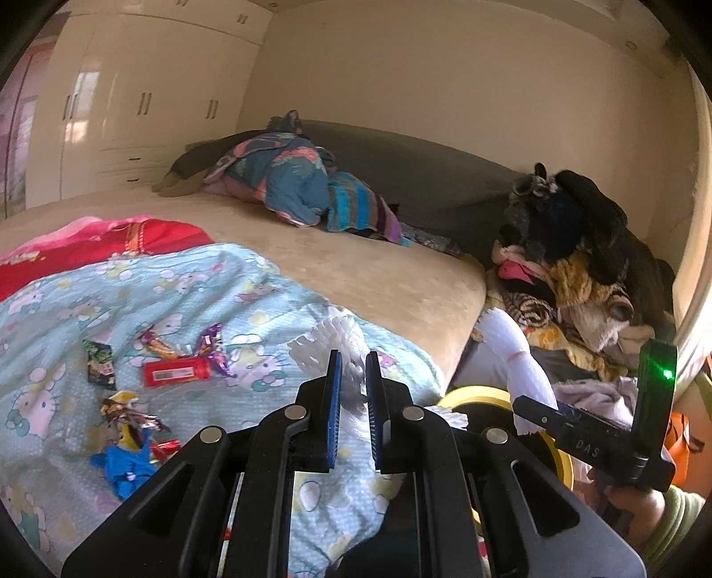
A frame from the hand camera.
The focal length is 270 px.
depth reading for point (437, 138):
160 centimetres.
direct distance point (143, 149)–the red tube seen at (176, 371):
266 centimetres.
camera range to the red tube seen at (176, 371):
29 centimetres.
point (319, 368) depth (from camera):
14 centimetres.
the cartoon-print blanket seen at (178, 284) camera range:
47 centimetres.
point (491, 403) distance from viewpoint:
40 centimetres.
